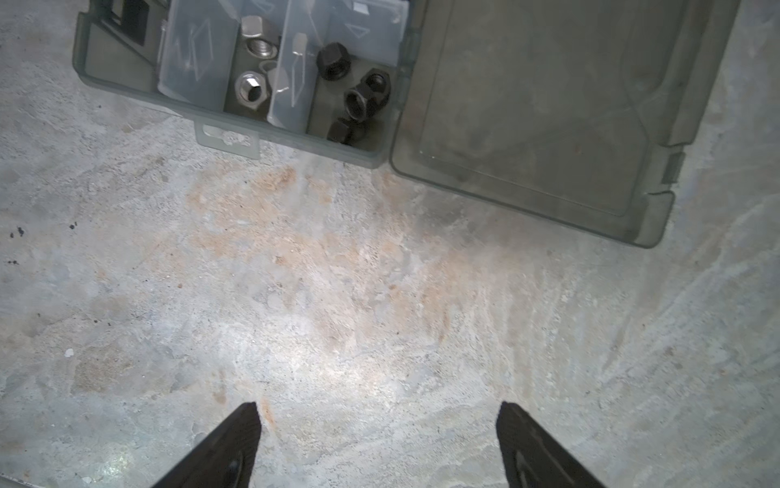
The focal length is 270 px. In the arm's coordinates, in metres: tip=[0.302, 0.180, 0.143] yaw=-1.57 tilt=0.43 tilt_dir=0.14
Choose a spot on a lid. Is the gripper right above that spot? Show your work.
Lid: at (559, 94)
Going straight down, the gripper lands at: (383, 320)
Error right in the picture ≈ 0.129 m
Error up in the picture ≈ 0.162 m
Picture right, in the arm's axes = (cos(yaw), sin(yaw)) = (cos(-1.57), sin(-1.57)) = (0.001, -1.000)
Picture up, in the arm's axes = (-sin(yaw), cos(yaw)) = (1.000, 0.001)
Move = error right × picture right + error up × picture up = 0.129 × (0.001, -1.000) + 0.162 × (1.000, 0.001) = (0.162, -0.129) m
New position = tip + move = (0.302, 0.180) + (0.162, -0.129) = (0.464, 0.051) m
Length of the move = √(0.162² + (-0.129)²) = 0.207 m
Lined up (within 0.02 m)? 0.207 ≥ 0.02, so no
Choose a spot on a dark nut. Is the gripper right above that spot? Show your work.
Dark nut: at (334, 62)
Going straight down, the gripper lands at: (383, 320)
Error right in the picture ≈ -0.033 m
Error up in the picture ≈ 0.174 m
Picture right, in the arm's axes = (cos(yaw), sin(yaw)) = (cos(-1.57), sin(-1.57)) = (0.001, -1.000)
Picture up, in the arm's axes = (-sin(yaw), cos(yaw)) = (1.000, 0.001)
Move = error right × picture right + error up × picture up = -0.033 × (0.001, -1.000) + 0.174 × (1.000, 0.001) = (0.174, 0.033) m
New position = tip + move = (0.302, 0.180) + (0.174, 0.033) = (0.476, 0.213) m
Length of the move = √(0.174² + 0.033²) = 0.177 m
Lined up (within 0.02 m)? 0.177 ≥ 0.02, so no
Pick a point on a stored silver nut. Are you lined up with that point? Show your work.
Stored silver nut: at (253, 94)
Going straight down, the gripper lands at: (383, 320)
Error right in the picture ≈ -0.101 m
Error up in the picture ≈ 0.166 m
Picture right, in the arm's axes = (cos(yaw), sin(yaw)) = (cos(-1.57), sin(-1.57)) = (0.001, -1.000)
Picture up, in the arm's axes = (-sin(yaw), cos(yaw)) = (1.000, 0.001)
Move = error right × picture right + error up × picture up = -0.101 × (0.001, -1.000) + 0.166 × (1.000, 0.001) = (0.166, 0.101) m
New position = tip + move = (0.302, 0.180) + (0.166, 0.101) = (0.468, 0.281) m
Length of the move = √(0.166² + 0.101²) = 0.194 m
Lined up (within 0.02 m)? 0.194 ≥ 0.02, so no
